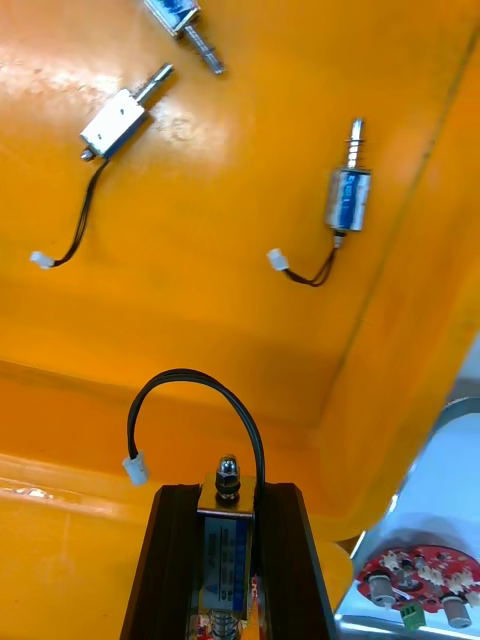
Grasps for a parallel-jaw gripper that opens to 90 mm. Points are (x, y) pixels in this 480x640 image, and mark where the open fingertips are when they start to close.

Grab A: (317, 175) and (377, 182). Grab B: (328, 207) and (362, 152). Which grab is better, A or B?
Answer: A

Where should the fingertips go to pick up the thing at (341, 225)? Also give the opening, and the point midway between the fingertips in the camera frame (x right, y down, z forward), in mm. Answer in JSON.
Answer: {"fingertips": [[314, 185], [374, 175]], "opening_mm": 30, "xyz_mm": [57, -65, 197]}

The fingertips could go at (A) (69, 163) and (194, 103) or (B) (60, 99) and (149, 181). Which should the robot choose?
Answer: B

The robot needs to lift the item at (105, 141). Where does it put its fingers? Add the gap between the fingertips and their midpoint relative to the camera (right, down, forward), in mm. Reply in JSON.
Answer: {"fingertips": [[106, 78], [162, 141]], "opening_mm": 37, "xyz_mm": [-45, -94, 185]}

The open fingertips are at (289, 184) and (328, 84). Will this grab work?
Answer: No

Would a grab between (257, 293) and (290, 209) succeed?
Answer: Yes

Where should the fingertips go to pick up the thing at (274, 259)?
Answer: [[264, 280], [306, 243]]

